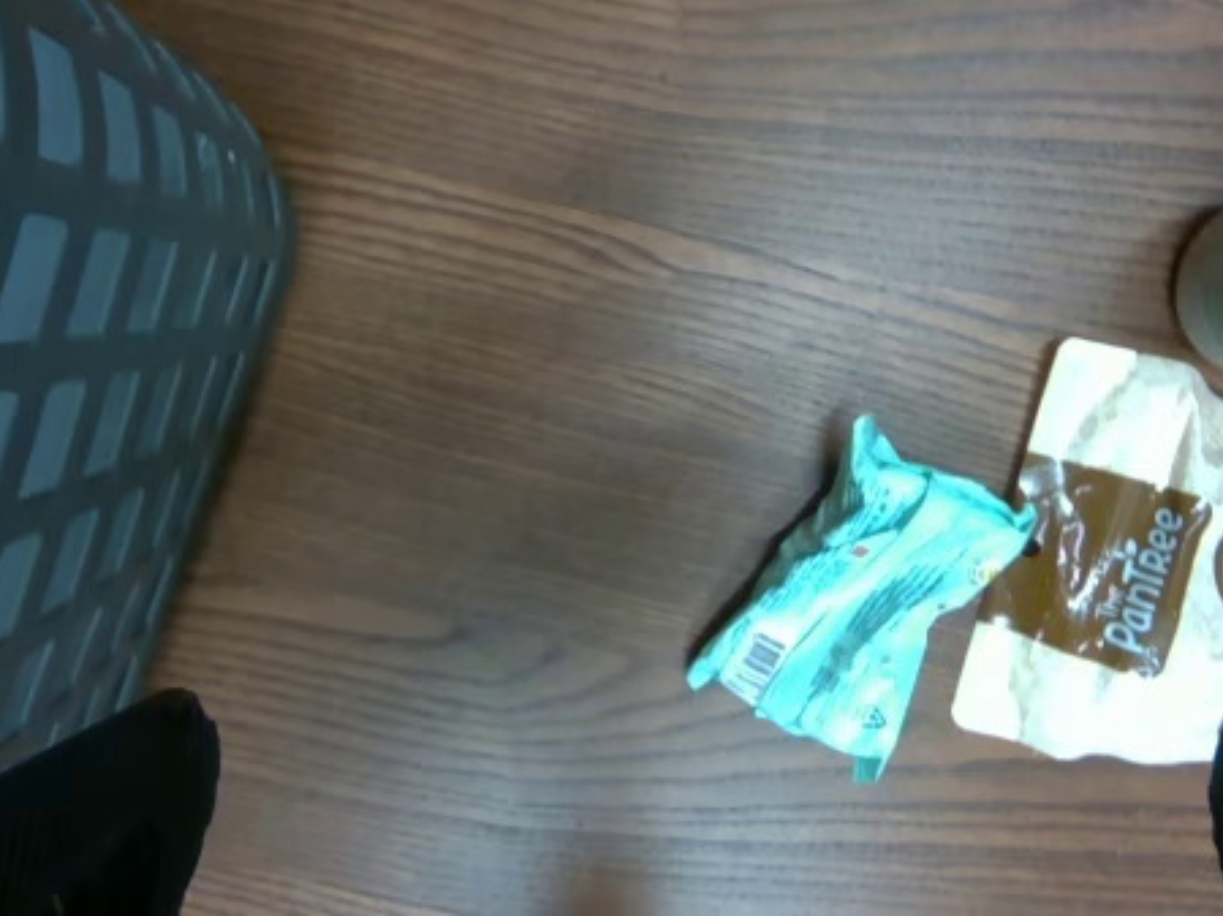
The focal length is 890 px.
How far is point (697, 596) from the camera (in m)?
0.34
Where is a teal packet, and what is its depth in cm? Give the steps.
Position in the image: (909, 539)
Opposite edges: (781, 727), (942, 472)
Apparent size = sqrt((942 - 781)^2 + (727 - 472)^2) = 302 px
Physical size: about 11.2 cm
Distance from the camera = focal length * physical size / apparent size = 890 * 11.2 / 302 = 33.0 cm
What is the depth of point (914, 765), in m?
0.35
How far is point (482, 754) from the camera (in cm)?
34.9
